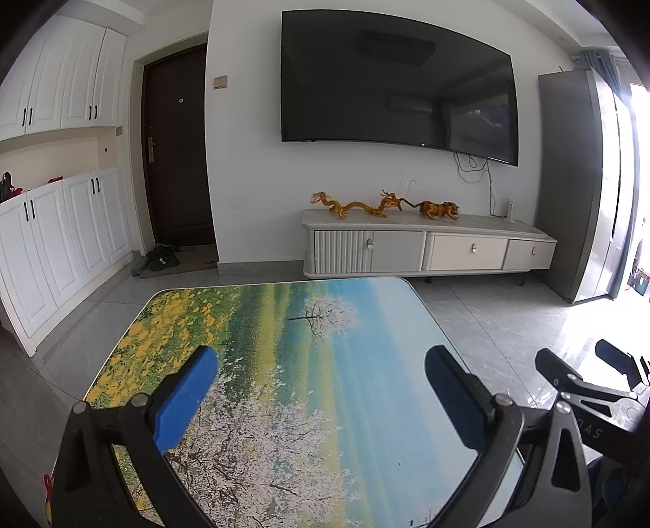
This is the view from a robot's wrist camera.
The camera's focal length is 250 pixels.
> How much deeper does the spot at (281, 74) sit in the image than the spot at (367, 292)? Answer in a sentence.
The spot at (281, 74) sits deeper in the scene than the spot at (367, 292), by 0.508 m.
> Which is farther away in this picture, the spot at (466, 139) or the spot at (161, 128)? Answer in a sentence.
Comparing the spot at (466, 139) with the spot at (161, 128), the object at greater depth is the spot at (161, 128).
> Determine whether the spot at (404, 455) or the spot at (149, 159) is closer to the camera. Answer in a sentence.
When the spot at (404, 455) and the spot at (149, 159) are compared by distance to the camera, the closer is the spot at (404, 455).
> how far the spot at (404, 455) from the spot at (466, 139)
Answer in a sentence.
A string stretched from the spot at (404, 455) to the spot at (466, 139) would measure 1.609 m.
